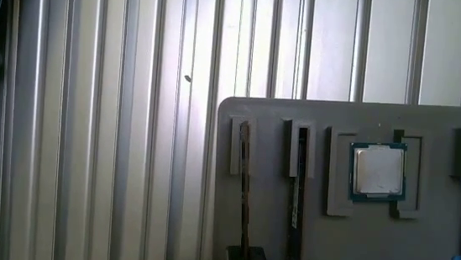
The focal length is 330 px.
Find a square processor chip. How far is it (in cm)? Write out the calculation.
Pixel: (376, 162)
Endpoints: (378, 143), (378, 200)
Size in pixels = 200 − 143 = 57 px
Real size ≈ 3.7 cm
Depth = focal length × real size ÷ size in pixels = 330 × 3.7 ÷ 57 = 21.4 cm
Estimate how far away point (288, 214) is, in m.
0.225
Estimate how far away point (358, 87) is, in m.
0.226
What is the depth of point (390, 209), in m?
0.224
